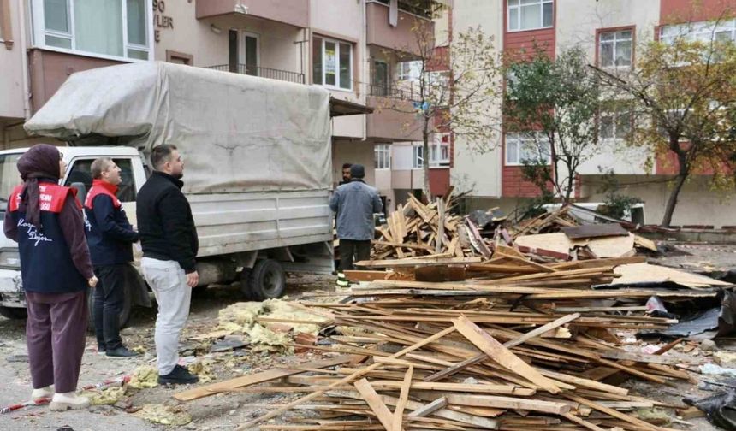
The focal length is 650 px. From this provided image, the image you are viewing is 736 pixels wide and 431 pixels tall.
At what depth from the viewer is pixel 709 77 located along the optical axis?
1728cm

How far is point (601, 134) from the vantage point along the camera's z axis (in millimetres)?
19984

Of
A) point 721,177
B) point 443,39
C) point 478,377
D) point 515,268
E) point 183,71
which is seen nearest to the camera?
point 478,377

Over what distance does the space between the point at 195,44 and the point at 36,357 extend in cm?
1366

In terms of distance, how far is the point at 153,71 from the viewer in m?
8.34

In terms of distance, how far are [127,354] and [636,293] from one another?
192 inches

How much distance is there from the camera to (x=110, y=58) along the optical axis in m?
14.6

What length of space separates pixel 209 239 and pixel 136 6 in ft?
30.6

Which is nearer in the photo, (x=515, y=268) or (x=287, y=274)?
(x=515, y=268)

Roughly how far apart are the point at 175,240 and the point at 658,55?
55.8 ft

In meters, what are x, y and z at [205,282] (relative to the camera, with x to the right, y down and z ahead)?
(-2.25, 0.93, 9.02)

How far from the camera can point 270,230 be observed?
9789mm

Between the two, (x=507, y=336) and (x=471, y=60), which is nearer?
(x=507, y=336)

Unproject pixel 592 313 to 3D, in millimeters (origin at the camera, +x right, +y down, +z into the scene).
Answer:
(1737, 758, 5023)

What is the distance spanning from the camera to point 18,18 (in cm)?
1297

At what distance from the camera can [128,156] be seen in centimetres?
820

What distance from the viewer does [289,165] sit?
33.8 ft

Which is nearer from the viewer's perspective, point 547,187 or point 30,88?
point 30,88

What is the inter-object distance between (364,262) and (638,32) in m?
24.5

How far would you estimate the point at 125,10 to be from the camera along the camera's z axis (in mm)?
15078

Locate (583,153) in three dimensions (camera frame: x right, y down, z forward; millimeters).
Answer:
(8639, -2490, 26078)

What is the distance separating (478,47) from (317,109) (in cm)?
1697

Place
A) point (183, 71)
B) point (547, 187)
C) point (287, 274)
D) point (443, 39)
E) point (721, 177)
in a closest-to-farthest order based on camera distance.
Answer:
point (183, 71), point (287, 274), point (721, 177), point (547, 187), point (443, 39)
